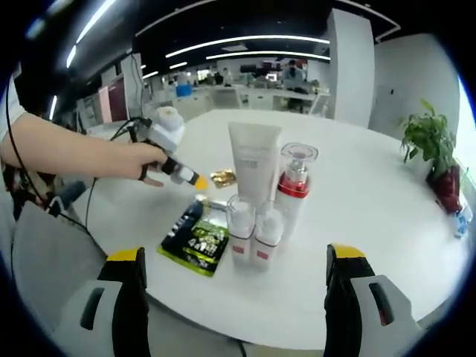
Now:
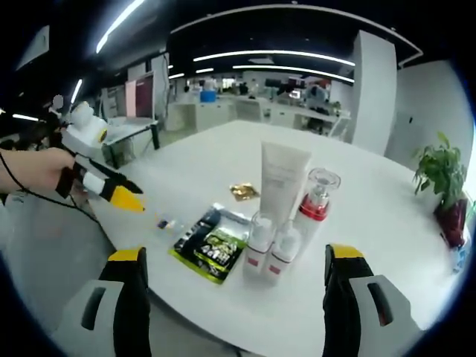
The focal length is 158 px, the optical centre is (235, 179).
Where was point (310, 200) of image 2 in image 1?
[288, 177]
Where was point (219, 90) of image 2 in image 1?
[195, 82]
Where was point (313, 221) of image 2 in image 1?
[294, 199]
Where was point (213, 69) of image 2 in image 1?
[186, 63]
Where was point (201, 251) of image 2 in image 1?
[189, 245]
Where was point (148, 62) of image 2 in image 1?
[117, 65]
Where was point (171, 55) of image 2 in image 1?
[142, 54]
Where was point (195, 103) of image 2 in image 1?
[171, 99]
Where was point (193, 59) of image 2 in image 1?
[166, 56]
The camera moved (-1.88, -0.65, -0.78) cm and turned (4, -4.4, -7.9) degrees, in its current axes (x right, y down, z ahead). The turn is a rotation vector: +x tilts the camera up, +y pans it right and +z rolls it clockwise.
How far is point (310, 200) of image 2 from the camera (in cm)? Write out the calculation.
Match in image 1: (288, 177)
Lens distortion: too large to triangulate
Depth by eye ≈ 17.1 cm
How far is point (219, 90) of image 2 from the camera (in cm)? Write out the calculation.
Match in image 1: (195, 82)
Lens distortion: too large to triangulate
Depth by eye ≈ 433.7 cm
